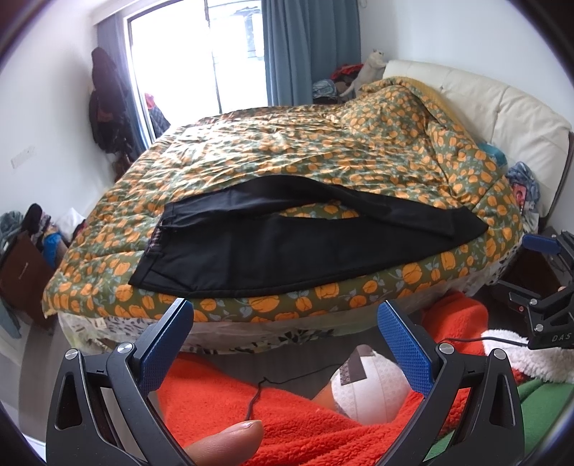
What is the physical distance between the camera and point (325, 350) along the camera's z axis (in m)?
0.753

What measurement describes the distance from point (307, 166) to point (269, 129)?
596mm

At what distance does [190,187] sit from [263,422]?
74.2 centimetres

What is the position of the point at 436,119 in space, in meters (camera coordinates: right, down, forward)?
(0.799, -0.615, 0.834)

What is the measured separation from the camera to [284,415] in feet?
0.664

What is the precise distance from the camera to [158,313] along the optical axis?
381mm

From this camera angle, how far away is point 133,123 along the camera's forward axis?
2056mm

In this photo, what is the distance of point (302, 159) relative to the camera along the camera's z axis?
82.0 cm

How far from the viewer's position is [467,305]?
13.17 inches

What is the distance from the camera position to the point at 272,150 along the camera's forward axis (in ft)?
3.189

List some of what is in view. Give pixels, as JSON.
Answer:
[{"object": "cream headboard", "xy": [502, 104]}]

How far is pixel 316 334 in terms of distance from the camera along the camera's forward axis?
57.4 cm

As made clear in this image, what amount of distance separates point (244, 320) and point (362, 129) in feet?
3.910

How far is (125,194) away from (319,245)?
0.860m

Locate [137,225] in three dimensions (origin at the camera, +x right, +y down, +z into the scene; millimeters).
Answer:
(-477, -39, 607)

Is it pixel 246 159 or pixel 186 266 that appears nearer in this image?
pixel 186 266

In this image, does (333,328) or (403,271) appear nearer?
(403,271)

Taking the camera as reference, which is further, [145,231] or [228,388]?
[145,231]
